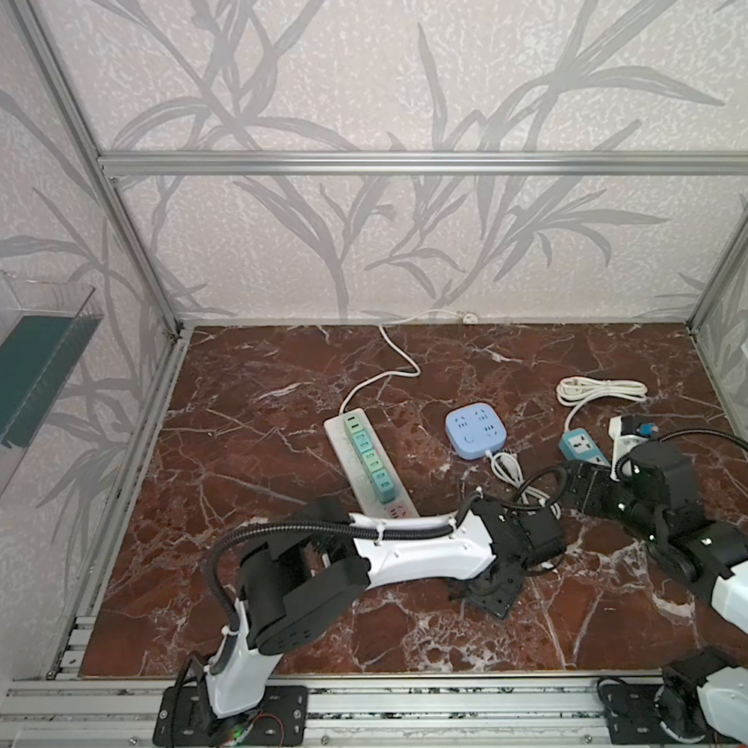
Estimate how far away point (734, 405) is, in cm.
116.3
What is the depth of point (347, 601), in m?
0.484
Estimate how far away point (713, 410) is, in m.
1.108
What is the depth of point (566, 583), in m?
0.881
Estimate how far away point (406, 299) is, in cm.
124.9
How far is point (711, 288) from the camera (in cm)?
119.5
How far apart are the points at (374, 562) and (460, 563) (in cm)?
12.8
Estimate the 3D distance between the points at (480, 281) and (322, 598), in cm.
87.7
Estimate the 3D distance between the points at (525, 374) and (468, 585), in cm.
52.9
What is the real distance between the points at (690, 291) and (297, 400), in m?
0.896
